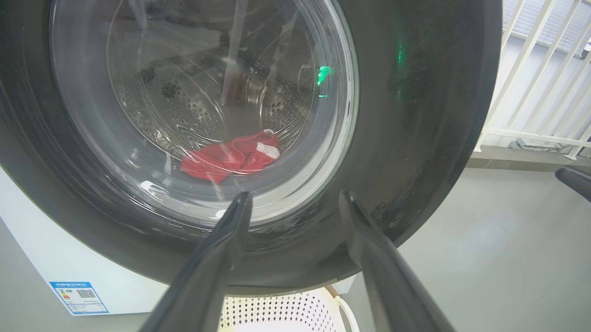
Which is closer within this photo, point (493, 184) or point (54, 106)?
point (54, 106)

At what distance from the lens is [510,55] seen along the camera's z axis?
1.24 metres

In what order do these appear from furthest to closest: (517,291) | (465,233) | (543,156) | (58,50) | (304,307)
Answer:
(543,156)
(465,233)
(517,291)
(304,307)
(58,50)

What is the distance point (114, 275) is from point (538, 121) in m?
2.38

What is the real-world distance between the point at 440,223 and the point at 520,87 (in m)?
1.20

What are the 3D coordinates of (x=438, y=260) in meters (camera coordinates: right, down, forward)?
(0.476, 0.278, 0.741)

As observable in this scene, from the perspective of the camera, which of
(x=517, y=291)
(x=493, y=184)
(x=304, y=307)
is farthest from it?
(x=493, y=184)

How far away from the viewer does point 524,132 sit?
5.013ft

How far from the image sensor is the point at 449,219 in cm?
94.9

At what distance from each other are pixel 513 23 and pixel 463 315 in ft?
4.96

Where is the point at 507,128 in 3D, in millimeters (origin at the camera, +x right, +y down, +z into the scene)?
(1441, -343, 1481)

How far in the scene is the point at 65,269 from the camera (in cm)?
35.7

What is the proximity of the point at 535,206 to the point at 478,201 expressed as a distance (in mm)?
339

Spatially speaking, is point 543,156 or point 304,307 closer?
point 304,307

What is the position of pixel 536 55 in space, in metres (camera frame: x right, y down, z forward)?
(1.433, -0.737, 1.245)

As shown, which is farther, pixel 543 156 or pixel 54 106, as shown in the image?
pixel 543 156

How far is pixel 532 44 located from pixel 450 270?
1414 mm

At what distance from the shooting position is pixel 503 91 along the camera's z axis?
1328 millimetres

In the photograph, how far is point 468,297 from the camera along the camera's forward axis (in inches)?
24.84

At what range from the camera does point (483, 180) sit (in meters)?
1.31

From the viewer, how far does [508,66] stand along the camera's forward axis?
127.7 centimetres

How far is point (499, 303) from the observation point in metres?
0.62

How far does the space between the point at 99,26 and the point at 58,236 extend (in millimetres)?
308
